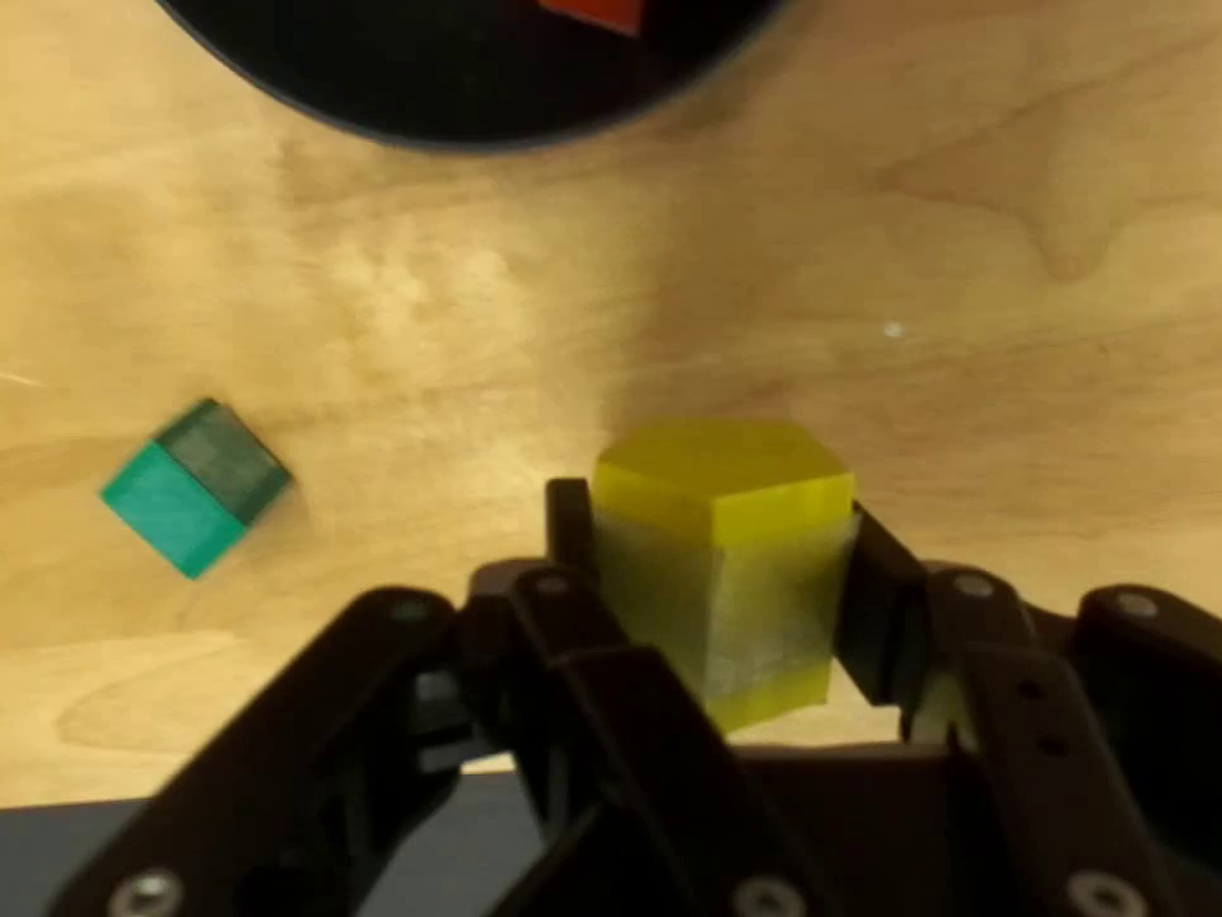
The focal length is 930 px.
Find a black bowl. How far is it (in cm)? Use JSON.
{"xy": [472, 74], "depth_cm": 23.2}
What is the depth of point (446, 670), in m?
0.114
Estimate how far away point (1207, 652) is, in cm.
10.9
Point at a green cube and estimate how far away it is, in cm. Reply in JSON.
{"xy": [190, 492], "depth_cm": 26.4}
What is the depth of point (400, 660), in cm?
10.7
